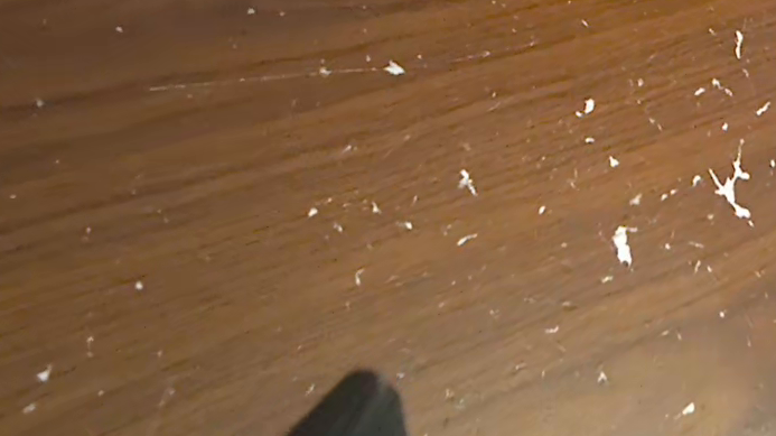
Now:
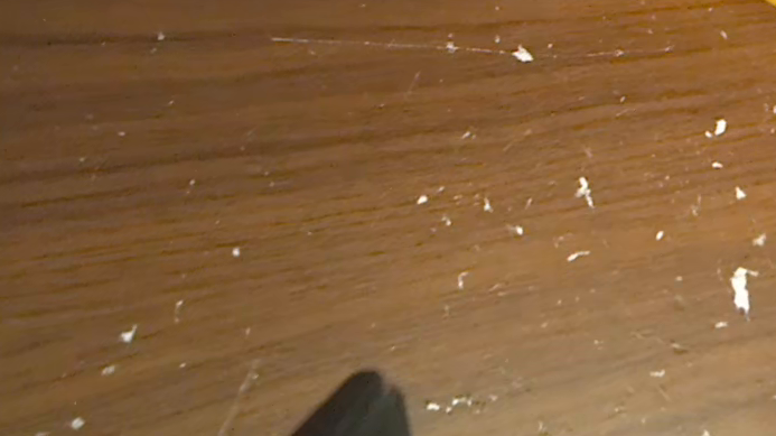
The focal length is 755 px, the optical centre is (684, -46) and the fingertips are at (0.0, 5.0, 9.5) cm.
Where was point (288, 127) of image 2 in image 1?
[175, 166]
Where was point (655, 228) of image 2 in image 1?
[537, 204]
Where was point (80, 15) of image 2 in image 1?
out of view
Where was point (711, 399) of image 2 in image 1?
[604, 344]
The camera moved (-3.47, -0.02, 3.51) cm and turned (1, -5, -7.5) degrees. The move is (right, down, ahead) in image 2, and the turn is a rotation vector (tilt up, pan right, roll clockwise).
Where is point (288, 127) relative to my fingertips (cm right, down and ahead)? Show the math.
Same point in image 1: (175, 166)
Lens distortion: small
With the camera's turn undone = (175, 166) rotated by (-1, 5, 7.5) degrees = (241, 108)
Shift in x = 241 - 288 = -47 px
Pixels from centre = 241 - 684 = -443 px
Depth = (focal length * move right - pixels from centre * move ahead) / shift = (755 * (-3.47) - (-443) * 3.51) / (-47) = (-2619.85 - (-1554.93)) / (-47) = -1064.92 / (-47) = 22.7 cm
Right of the camera: about -11.9 cm
Down from the camera: about 4.8 cm
Offset = (right, down, depth) - fingertips = (-11.9, 4.8, 22.7) - (0.0, 5.0, 9.5) = (-11.9, -0.2, 13.2) cm
Would the fingertips close on that exact spot? no
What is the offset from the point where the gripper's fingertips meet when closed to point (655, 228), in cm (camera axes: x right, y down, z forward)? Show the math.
Same point in image 1: (537, 204)
Lens distortion: small
With the camera's turn undone = (537, 204) rotated by (-1, 5, 7.5) degrees = (572, 198)
Shift in x = 572 - 655 = -83 px
Pixels from centre = 572 - 684 = -112 px
Depth = (focal length * move right - pixels from centre * move ahead) / shift = (755 * (-3.47) - (-112) * 3.51) / (-83) = (-2619.85 - (-393.12)) / (-83) = -2226.73 / (-83) = 26.8 cm
Right of the camera: about -1.0 cm
Down from the camera: about 9.0 cm
Offset = (right, down, depth) - fingertips = (-1.0, 9.0, 26.8) - (0.0, 5.0, 9.5) = (-1.0, 4.0, 17.3) cm
Would the fingertips close on that exact spot? no
